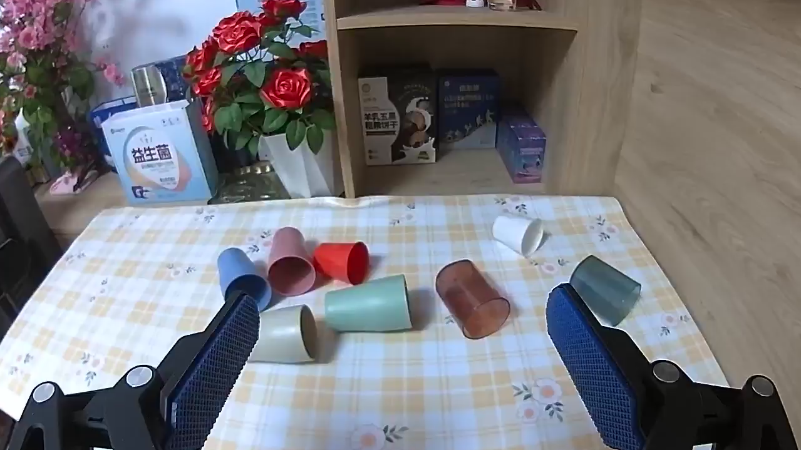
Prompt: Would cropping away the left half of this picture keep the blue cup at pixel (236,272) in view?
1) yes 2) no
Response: 2

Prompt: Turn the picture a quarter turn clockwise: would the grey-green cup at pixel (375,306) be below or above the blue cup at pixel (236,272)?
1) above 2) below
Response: 2

